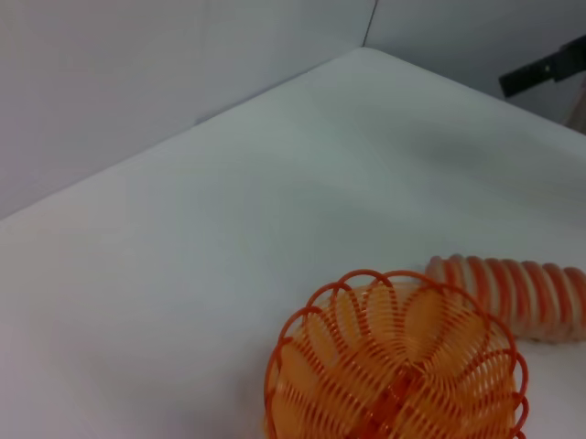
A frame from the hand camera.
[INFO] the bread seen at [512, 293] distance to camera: 38.5 cm
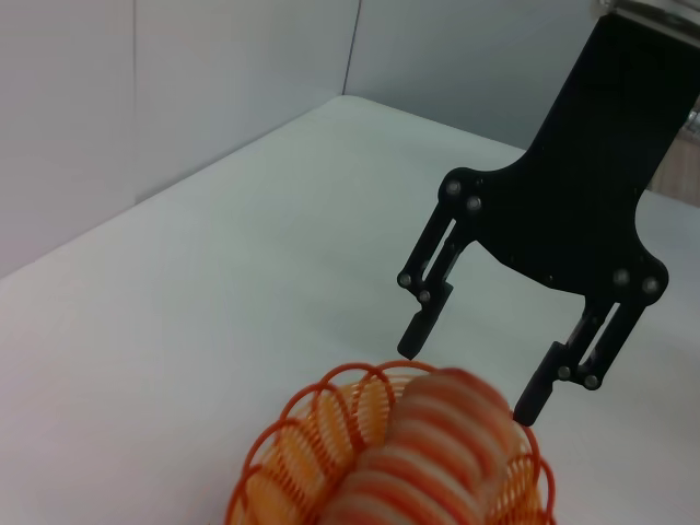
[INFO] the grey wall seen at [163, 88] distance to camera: 50.8 cm
